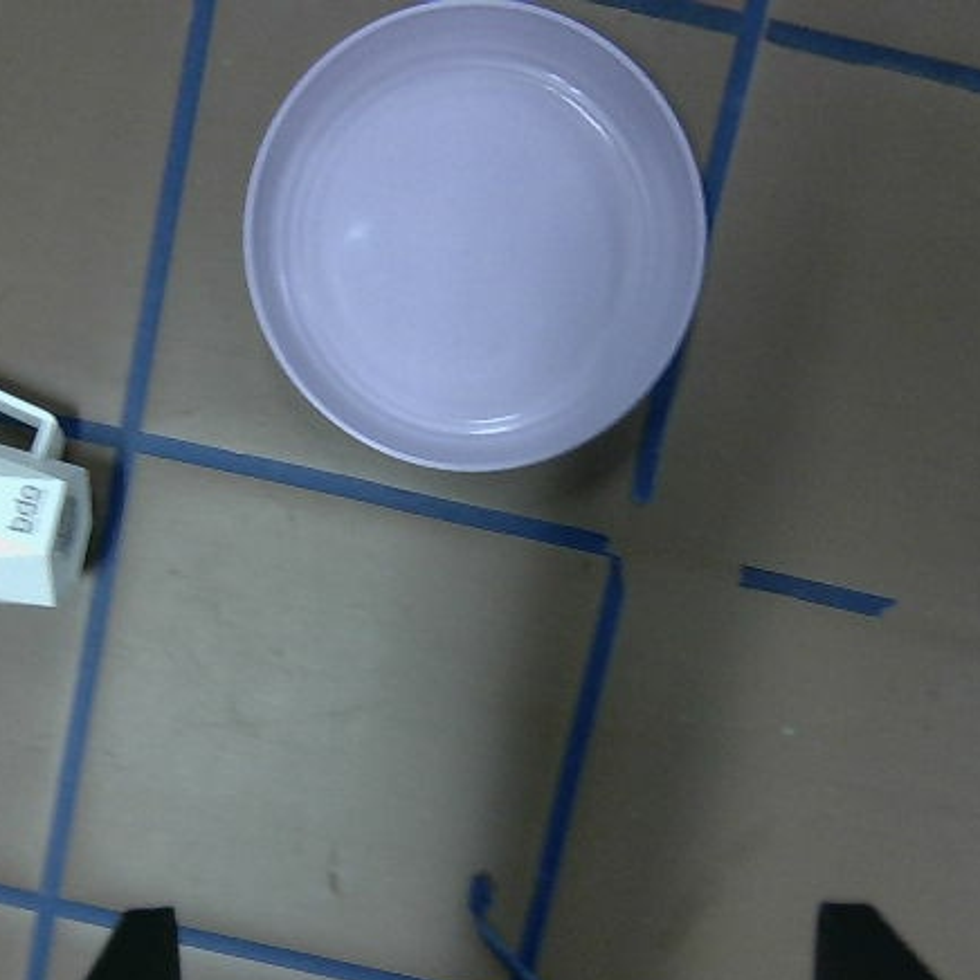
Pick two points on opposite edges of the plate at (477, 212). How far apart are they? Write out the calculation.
True size: about 19.9 cm
Edge pixels: (246, 236), (704, 236)
Size in the image = 704 - 246 = 458 px
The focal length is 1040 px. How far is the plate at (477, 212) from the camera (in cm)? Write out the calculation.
Depth = focal length * true size / size in the image = 1040 * 19.9 / 458 = 45.2 cm
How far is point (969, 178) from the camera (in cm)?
46.6
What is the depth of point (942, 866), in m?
0.511
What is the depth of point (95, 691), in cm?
50.9
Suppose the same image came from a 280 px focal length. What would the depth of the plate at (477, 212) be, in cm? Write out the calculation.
Depth = focal length * true size / size in the image = 280 * 19.9 / 458 = 12.2 cm
